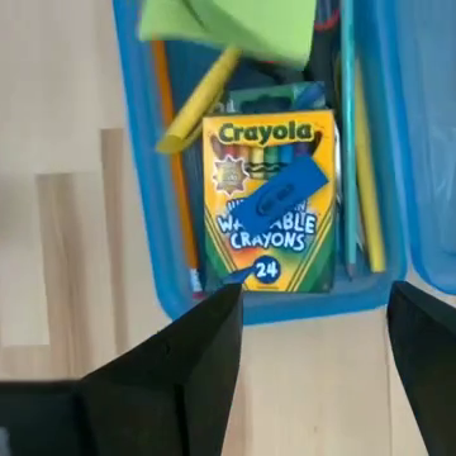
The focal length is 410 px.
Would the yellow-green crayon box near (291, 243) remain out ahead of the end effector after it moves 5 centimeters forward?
yes
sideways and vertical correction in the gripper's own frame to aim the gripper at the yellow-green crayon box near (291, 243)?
0.3 centimeters to the left; 3.0 centimeters down
